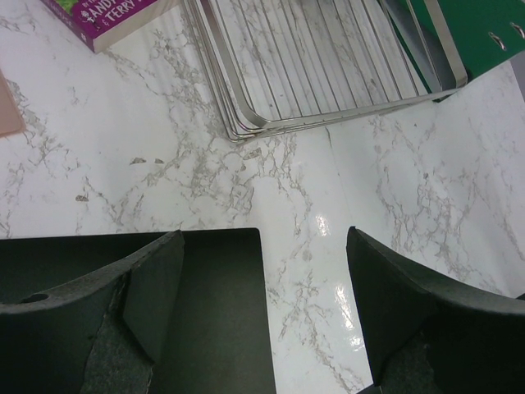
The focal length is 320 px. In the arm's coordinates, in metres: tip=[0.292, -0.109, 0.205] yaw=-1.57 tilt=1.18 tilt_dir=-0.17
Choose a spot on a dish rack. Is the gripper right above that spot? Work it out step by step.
Dish rack: at (290, 65)
Spot straight below the gripper: (192, 264)
Offset right in the picture ~ 0.113 m
Offset up in the picture ~ 0.262 m
Picture right, in the arm's axes = (cos(yaw), sin(yaw)) = (cos(-1.57), sin(-1.57)) = (0.001, -1.000)
Picture up, in the arm's axes = (-sin(yaw), cos(yaw)) = (1.000, 0.001)
Move = offset right * picture right + offset up * picture up = 0.113 * (0.001, -1.000) + 0.262 * (1.000, 0.001) = (0.262, -0.113) m
Goal = tip + move = (0.292, -0.109) + (0.262, -0.113) = (0.554, -0.222) m
Length of the move = sqrt(0.262**2 + (-0.113)**2) = 0.285 m
Lined up (within 0.02 m)? 0.285 >= 0.02, so no
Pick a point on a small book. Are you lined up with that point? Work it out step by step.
Small book: at (101, 22)
Spot straight below the gripper: (192, 264)
Offset right in the picture ~ -0.108 m
Offset up in the picture ~ 0.227 m
Picture right, in the arm's axes = (cos(yaw), sin(yaw)) = (cos(-1.57), sin(-1.57)) = (0.001, -1.000)
Picture up, in the arm's axes = (-sin(yaw), cos(yaw)) = (1.000, 0.001)
Move = offset right * picture right + offset up * picture up = -0.108 * (0.001, -1.000) + 0.227 * (1.000, 0.001) = (0.227, 0.108) m
Goal = tip + move = (0.292, -0.109) + (0.227, 0.108) = (0.519, -0.001) m
Length of the move = sqrt(0.227**2 + 0.108**2) = 0.251 m
Lined up (within 0.02 m)? 0.251 >= 0.02, so no
